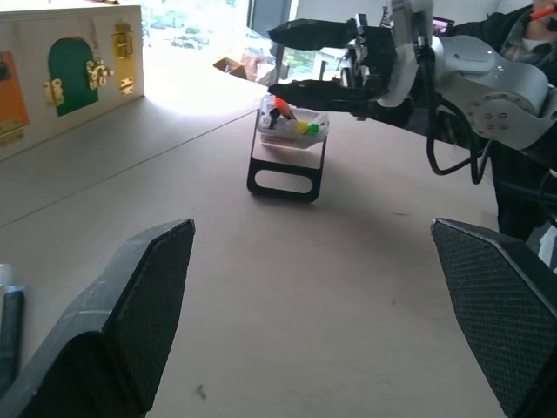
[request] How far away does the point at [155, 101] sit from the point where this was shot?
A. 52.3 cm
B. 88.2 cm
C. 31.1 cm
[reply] A.
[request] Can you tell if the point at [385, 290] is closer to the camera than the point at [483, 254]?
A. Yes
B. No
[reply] B.
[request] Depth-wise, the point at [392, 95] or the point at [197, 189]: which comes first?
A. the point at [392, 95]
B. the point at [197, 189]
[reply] A.
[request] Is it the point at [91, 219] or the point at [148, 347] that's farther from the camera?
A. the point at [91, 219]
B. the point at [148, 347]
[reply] A.
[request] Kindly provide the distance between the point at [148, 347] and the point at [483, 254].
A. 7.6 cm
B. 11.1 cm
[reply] A.
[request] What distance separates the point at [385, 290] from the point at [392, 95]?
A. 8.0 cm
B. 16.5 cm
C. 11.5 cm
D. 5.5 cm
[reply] B.
